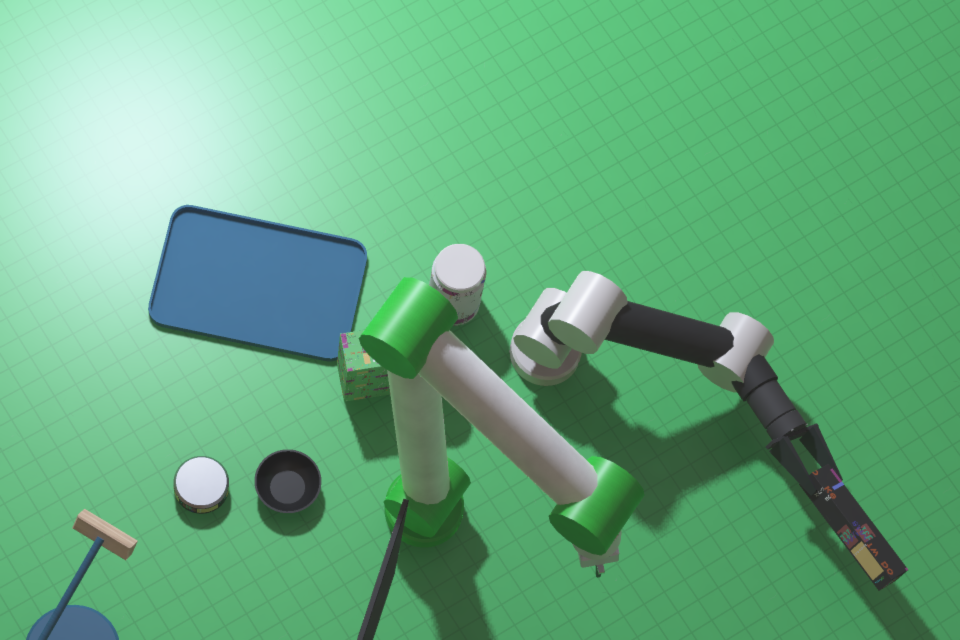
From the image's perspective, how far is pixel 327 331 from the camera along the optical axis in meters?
4.542

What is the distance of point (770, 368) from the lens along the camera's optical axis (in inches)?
174.86

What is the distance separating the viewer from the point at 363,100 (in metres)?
4.698

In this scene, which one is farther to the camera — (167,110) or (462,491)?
(167,110)

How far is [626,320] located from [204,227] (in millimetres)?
725

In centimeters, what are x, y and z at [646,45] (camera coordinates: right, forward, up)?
(27.7, 477.8, 45.6)

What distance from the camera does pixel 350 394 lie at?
4478 mm

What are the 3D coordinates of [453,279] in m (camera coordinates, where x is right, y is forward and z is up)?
(-0.041, 4.433, 0.062)

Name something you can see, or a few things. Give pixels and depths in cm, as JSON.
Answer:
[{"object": "jar", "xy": [460, 279], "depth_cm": 443.4}, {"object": "box", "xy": [359, 370], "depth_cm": 438.4}]

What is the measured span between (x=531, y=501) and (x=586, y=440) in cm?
13.5

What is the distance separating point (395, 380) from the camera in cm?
392.9

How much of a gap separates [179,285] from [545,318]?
59.7cm

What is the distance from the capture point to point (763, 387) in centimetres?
442.0

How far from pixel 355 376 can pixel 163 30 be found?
0.720 meters

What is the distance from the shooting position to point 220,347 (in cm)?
452.1

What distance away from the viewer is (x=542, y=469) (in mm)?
3891
